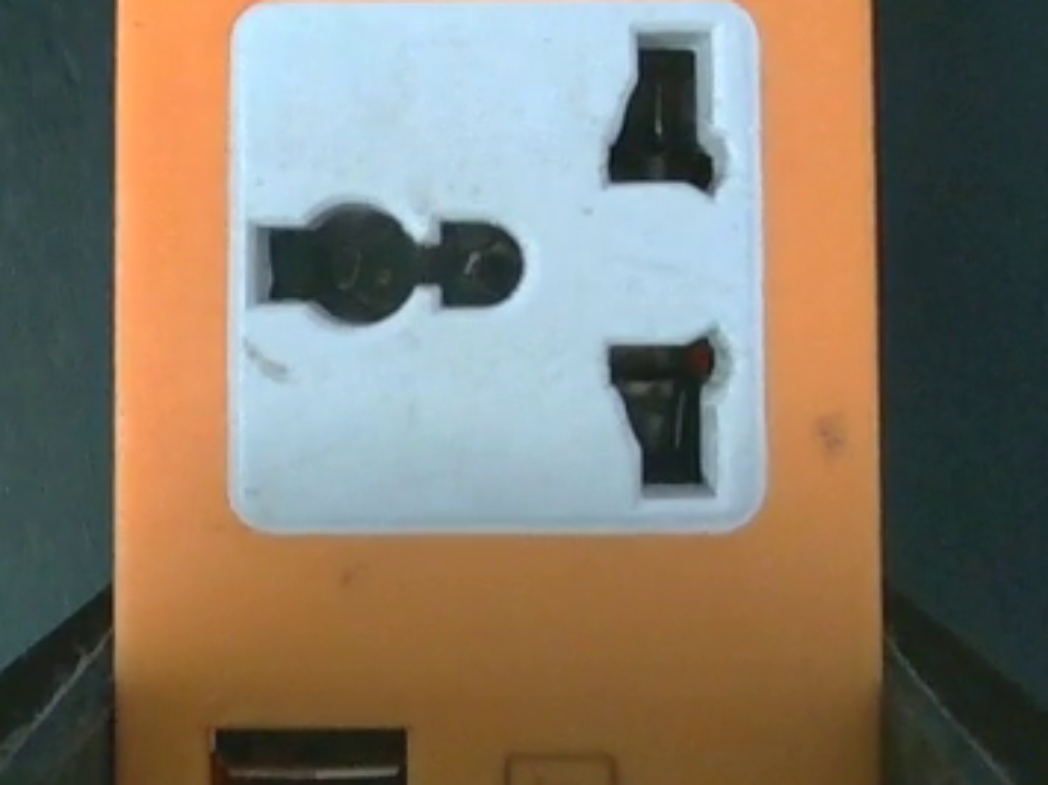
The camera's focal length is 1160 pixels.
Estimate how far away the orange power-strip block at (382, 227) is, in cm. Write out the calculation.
Real size ~ 4.9 cm
Opposite edges: (119, 227), (872, 227)
Size in pixels = 872 - 119 = 753 px
Distance = focal length * real size / size in pixels = 1160 * 4.9 / 753 = 7.5 cm
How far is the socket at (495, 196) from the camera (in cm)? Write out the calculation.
Real size ~ 3.4 cm
Opposite edges: (494, 2), (498, 531)
Size in pixels = sqrt((498 - 494)**2 + (531 - 2)**2) = 529 px
Distance = focal length * real size / size in pixels = 1160 * 3.4 / 529 = 7.5 cm
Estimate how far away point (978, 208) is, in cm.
10.4
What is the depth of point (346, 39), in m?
0.075
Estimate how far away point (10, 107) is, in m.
0.103
